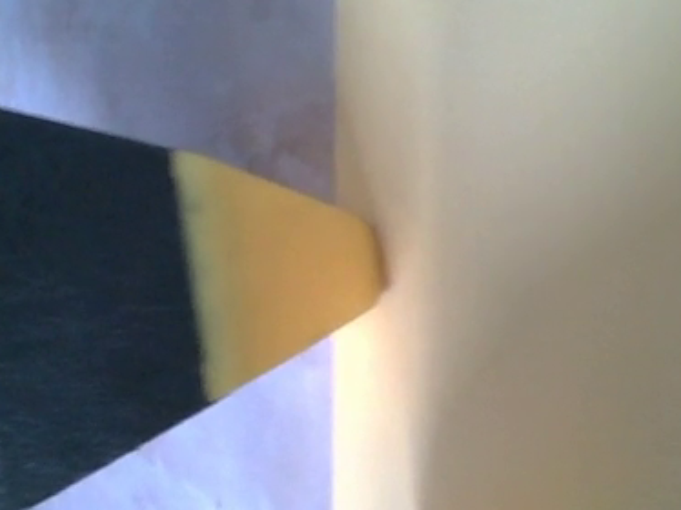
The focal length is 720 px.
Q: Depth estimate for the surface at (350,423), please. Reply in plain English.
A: Roughly 14.3 cm.
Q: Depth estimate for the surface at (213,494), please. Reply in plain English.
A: Roughly 19.7 cm.
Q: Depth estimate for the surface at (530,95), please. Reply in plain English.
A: Roughly 9.9 cm.
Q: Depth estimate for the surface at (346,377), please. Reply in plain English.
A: Roughly 14.1 cm.
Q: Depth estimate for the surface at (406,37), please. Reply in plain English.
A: Roughly 11.4 cm.
